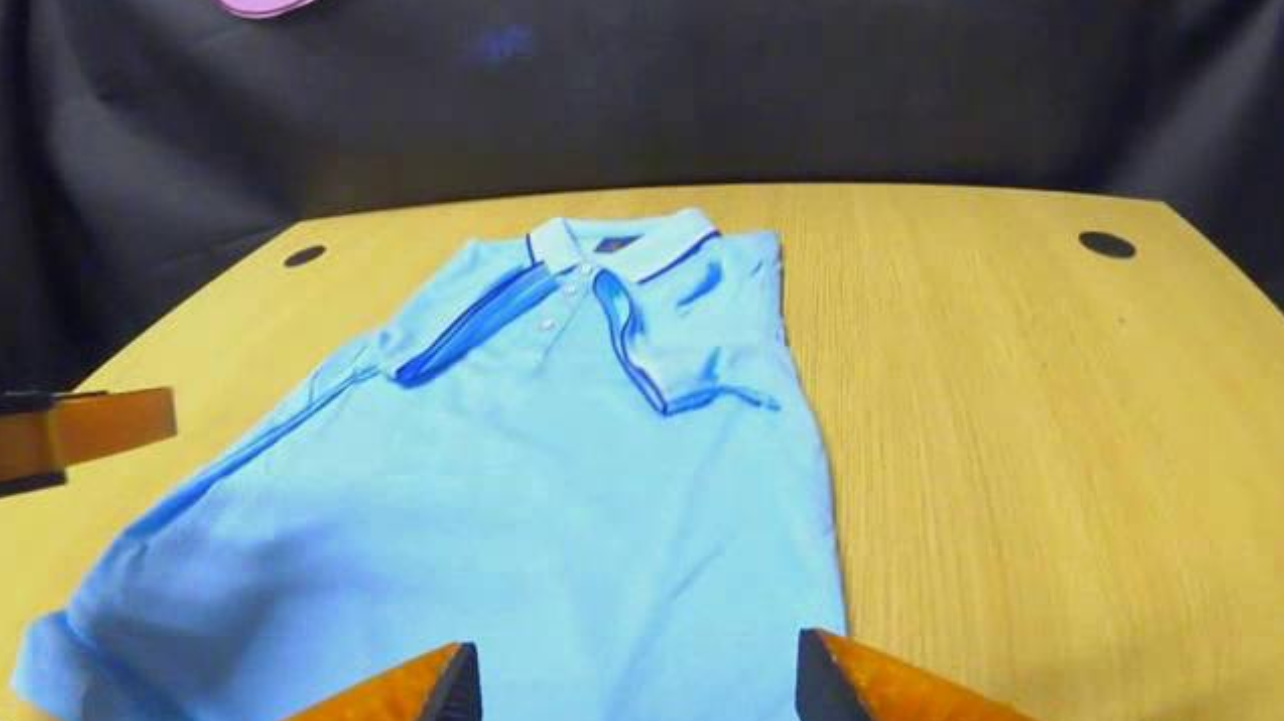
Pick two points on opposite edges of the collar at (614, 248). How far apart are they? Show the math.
Real span ≈ 14.3 cm
Opposite edges: (531, 254), (700, 242)
Span in pixels = √((700 − 531)² + (254 − 242)²) = 169 px
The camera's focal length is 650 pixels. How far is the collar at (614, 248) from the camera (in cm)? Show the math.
Depth = focal length × real span / span in pixels = 650 × 14.3 / 169 = 55.0 cm
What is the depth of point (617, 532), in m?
0.28
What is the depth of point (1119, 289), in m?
0.38
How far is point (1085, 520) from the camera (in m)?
0.23
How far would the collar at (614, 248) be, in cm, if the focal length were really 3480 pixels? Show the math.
Depth = focal length × real span / span in pixels = 3480 × 14.3 / 169 = 294.5 cm
